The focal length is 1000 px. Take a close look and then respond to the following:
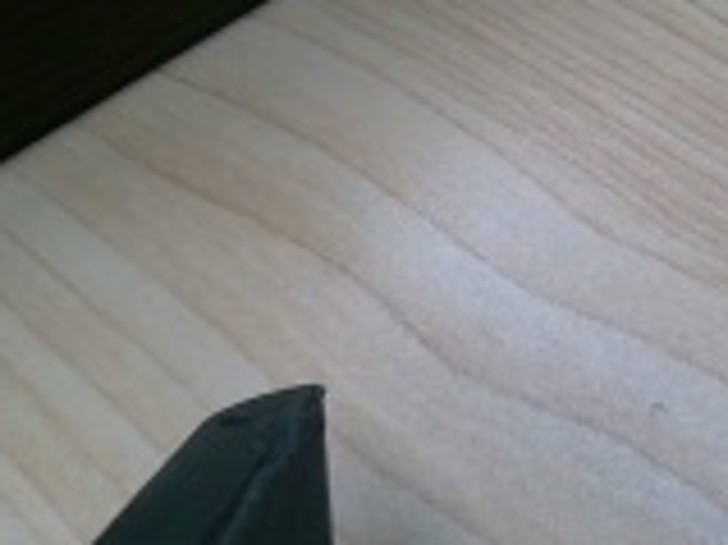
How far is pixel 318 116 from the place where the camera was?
14.7 centimetres

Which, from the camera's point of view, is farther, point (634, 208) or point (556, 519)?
point (634, 208)

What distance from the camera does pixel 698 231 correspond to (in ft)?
0.41

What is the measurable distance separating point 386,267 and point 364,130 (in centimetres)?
2.4

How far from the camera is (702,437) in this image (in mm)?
108

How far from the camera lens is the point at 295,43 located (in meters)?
0.16

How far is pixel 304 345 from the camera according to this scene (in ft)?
0.41

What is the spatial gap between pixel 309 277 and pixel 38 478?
3.9 cm

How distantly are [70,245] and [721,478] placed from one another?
8.8 centimetres

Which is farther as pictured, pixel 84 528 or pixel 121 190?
pixel 121 190

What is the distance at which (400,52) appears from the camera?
15.2 centimetres

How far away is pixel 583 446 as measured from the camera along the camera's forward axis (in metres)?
0.11

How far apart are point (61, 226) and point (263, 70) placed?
3.6cm

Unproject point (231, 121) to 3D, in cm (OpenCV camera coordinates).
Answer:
(-1.8, -2.1, 14.9)

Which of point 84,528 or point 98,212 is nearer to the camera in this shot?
point 84,528

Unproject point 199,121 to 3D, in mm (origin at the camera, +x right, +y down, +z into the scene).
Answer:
(-22, -21, 150)

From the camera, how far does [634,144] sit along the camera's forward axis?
5.33 inches

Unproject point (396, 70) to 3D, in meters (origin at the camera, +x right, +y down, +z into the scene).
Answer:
(0.005, -0.029, 0.150)

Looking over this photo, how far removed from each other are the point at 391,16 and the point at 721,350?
75 millimetres

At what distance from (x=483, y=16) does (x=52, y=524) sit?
94 millimetres

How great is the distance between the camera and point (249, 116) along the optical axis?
0.15 metres
